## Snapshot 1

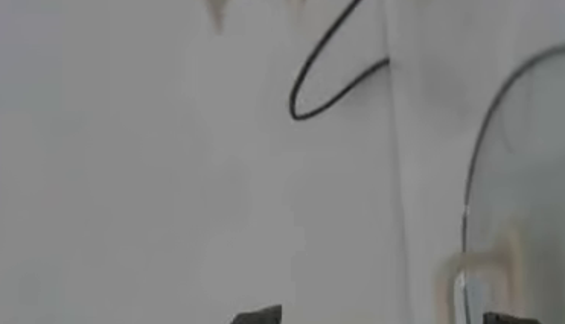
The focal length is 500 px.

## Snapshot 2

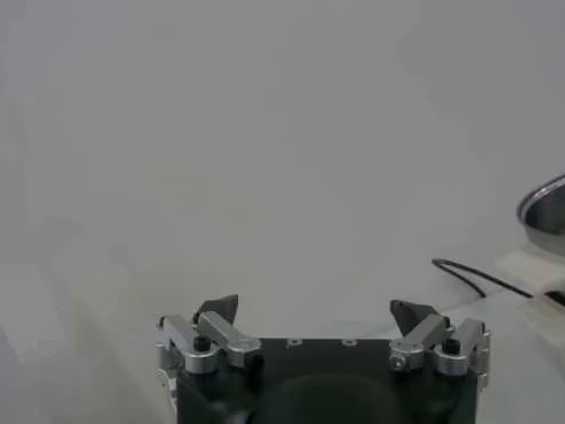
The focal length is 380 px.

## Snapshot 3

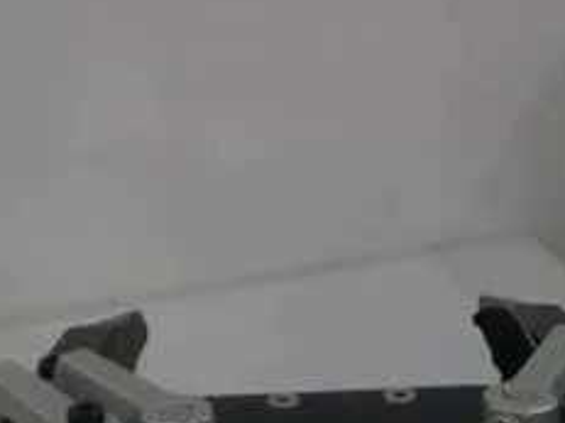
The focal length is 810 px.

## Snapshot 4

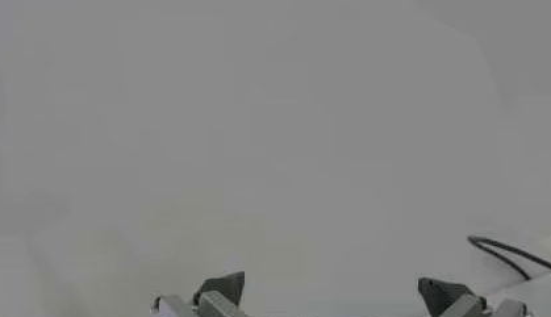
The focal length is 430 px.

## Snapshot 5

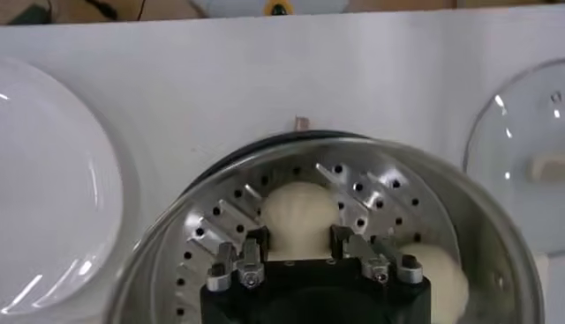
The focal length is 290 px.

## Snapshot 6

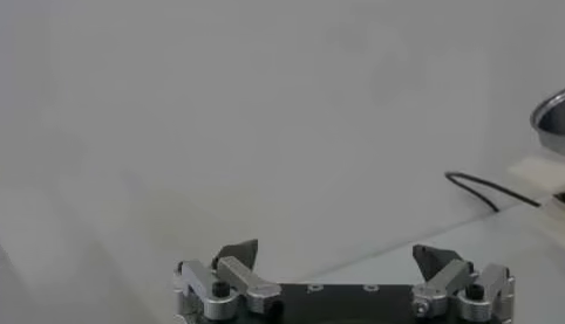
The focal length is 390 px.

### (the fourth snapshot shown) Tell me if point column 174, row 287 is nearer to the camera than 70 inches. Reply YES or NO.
YES.

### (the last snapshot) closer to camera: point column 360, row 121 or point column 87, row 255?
Point column 360, row 121.

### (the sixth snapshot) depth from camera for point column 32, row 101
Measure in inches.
About 26.7 inches.

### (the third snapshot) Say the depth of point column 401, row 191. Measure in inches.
About 29.2 inches.

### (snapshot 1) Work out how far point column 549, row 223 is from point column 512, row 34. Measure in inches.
About 4.7 inches.

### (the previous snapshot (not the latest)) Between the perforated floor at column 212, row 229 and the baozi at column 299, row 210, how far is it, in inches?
About 3.4 inches.

